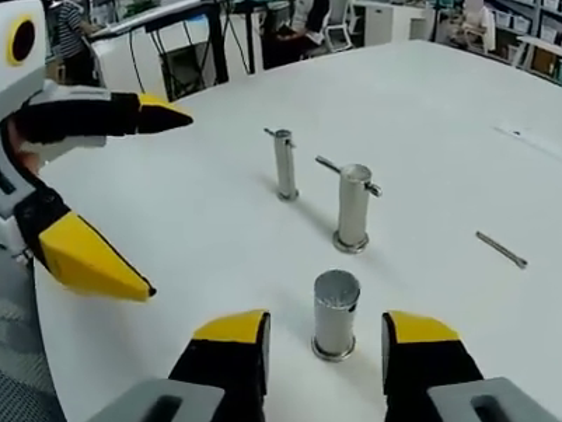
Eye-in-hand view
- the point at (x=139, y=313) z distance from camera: 18.4 centimeters
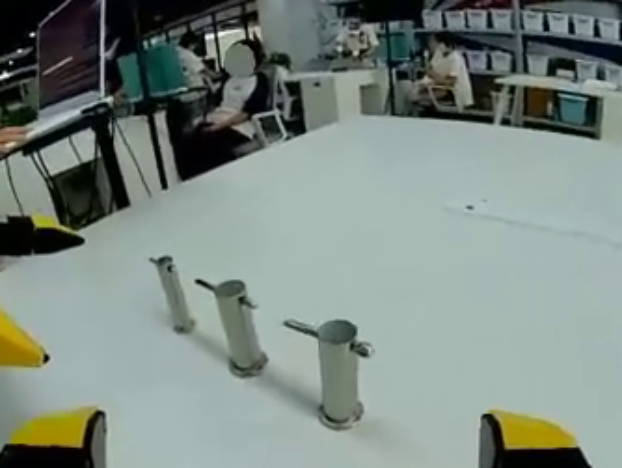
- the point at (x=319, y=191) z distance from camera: 56.2 centimeters
